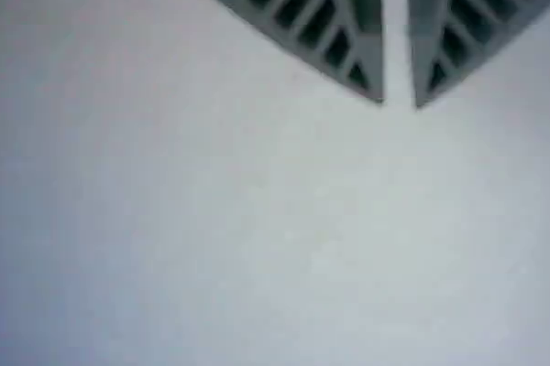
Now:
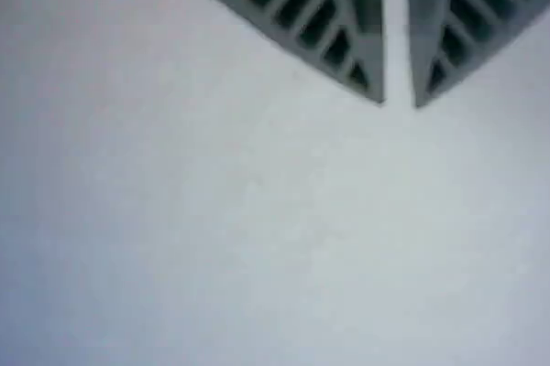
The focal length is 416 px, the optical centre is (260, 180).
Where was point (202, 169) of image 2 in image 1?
[203, 171]
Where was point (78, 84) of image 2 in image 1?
[77, 85]
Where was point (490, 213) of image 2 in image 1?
[491, 214]
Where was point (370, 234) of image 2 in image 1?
[372, 236]
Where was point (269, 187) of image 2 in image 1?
[271, 189]
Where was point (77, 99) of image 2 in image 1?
[76, 100]
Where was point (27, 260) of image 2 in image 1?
[28, 264]
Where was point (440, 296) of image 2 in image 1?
[441, 298]
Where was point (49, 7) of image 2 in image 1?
[46, 7]
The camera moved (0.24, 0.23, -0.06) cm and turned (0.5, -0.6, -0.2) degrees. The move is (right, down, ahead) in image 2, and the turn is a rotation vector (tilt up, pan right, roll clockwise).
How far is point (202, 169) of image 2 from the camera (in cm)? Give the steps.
Match in image 1: (203, 171)
Lens distortion: small
With the camera's turn undone = (203, 171) rotated by (-0.5, 0.6, 0.2) degrees = (207, 174)
Shift in x = 207 - 202 = 5 px, too small to triangulate
Depth by eye ≈ 18.2 cm
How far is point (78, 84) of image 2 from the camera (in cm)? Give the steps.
Match in image 1: (77, 85)
Lens distortion: small
With the camera's turn undone = (77, 85) rotated by (-0.5, 0.6, 0.2) degrees = (83, 89)
Shift in x = 83 - 78 = 5 px, too small to triangulate
Depth by eye ≈ 19.1 cm
